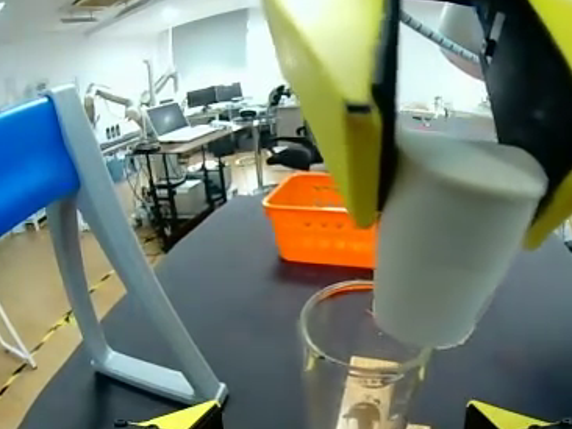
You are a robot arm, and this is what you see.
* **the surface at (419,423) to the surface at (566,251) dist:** 0.47m.
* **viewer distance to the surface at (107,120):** 3.46m.
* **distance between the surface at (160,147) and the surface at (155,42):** 4.90m.
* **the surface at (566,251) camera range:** 0.44m.
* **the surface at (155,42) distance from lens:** 5.38m.
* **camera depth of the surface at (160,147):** 1.89m.
